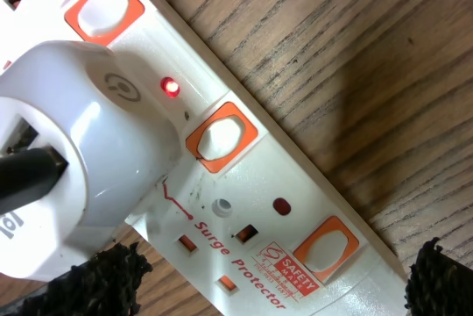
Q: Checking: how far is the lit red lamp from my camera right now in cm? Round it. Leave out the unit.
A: 10
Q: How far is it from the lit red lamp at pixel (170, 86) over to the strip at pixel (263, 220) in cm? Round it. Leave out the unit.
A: 6
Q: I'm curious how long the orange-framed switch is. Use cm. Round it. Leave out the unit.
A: 2
